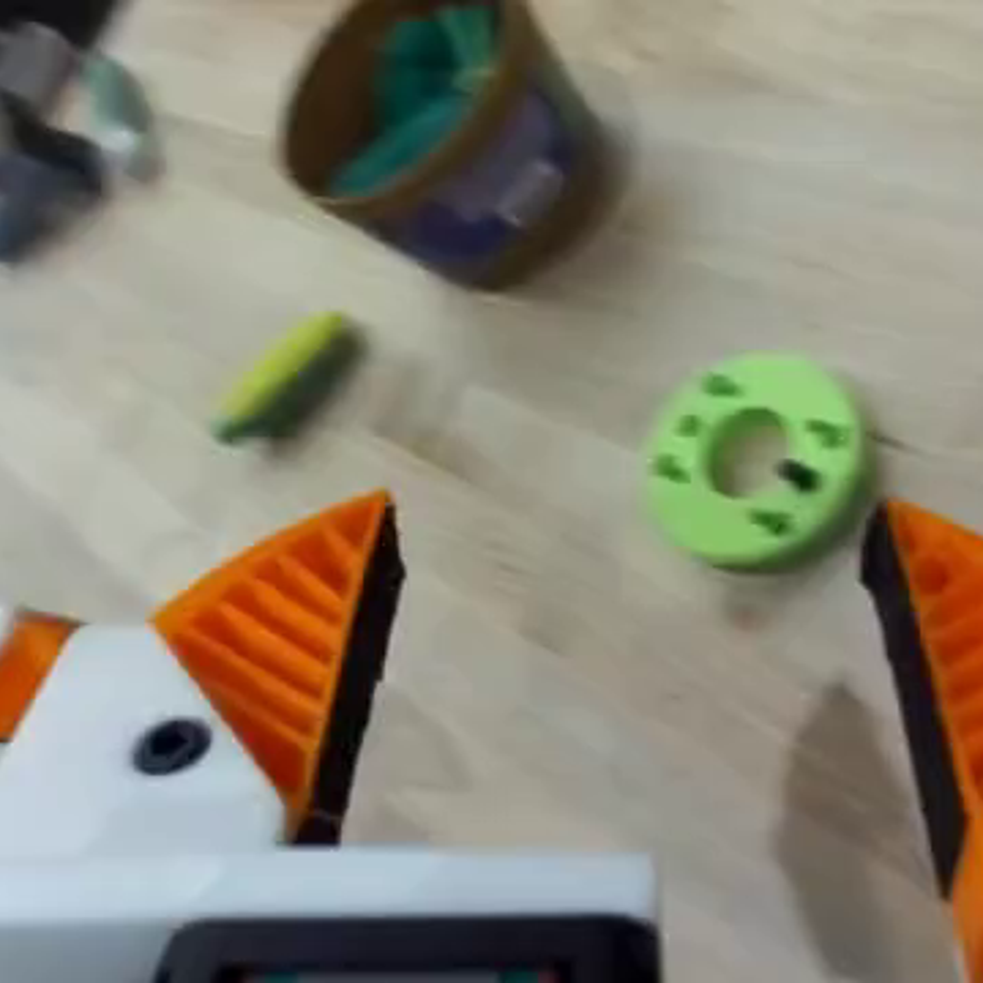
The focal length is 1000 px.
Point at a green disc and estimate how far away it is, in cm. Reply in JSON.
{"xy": [757, 531], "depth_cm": 37.6}
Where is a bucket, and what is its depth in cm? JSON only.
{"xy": [484, 206], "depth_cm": 45.5}
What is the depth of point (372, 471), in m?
0.51
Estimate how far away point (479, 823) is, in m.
0.41
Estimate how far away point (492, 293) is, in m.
0.51
